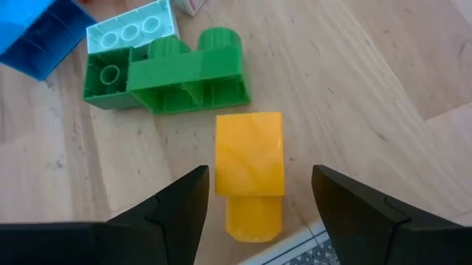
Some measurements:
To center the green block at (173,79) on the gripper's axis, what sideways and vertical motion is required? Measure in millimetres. left: 43 mm, up: 39 mm
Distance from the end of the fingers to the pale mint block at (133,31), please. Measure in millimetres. 132 mm
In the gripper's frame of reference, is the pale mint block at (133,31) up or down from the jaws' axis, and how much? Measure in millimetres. up: 65 mm
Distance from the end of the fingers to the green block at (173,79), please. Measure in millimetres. 65 mm
